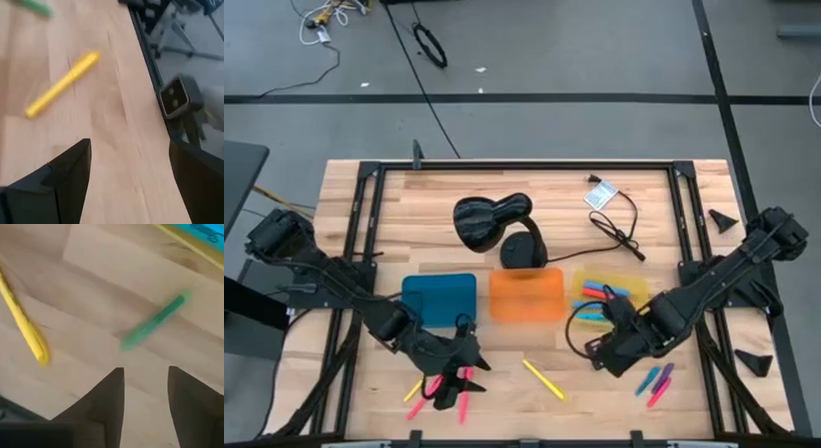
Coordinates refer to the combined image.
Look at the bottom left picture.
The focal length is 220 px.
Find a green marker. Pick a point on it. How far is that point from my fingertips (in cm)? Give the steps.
Where the fingertips would meet: pixel (148, 376), depth ≈ 10.9 cm
Green marker: pixel (155, 321), depth ≈ 22.3 cm
Ahead = object depth - fingertip depth = 22.3 - 10.9 = 11.4 cm
Right of the fingertips ≈ 1.8 cm
Down from the fingertips ≈ -3.6 cm
Total distance = sqrt(ahead^2 + right^2 + down^2) = sqrt(11.4^2 + 1.8^2 + (-3.6)^2) = 12.1 cm
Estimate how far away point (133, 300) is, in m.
0.223
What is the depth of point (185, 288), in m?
0.209
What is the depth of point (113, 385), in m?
0.082
